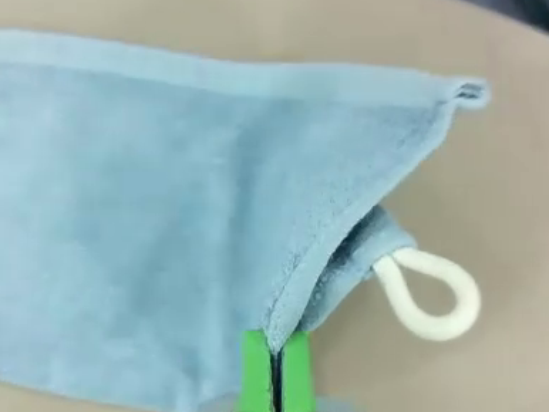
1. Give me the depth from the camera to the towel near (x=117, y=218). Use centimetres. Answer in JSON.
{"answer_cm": 27.7}
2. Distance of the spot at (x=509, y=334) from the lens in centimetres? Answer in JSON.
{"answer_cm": 31.1}
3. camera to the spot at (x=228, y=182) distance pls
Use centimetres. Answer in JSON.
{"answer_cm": 28.1}
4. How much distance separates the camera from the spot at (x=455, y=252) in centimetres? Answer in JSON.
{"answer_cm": 30.2}
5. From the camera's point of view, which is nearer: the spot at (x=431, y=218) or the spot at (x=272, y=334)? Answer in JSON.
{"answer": "spot at (x=272, y=334)"}
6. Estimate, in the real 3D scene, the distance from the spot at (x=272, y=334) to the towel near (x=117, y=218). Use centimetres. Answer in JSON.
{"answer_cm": 16.6}
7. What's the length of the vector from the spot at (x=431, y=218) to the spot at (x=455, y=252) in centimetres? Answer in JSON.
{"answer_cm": 2.7}
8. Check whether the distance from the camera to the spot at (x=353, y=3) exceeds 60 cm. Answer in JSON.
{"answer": false}
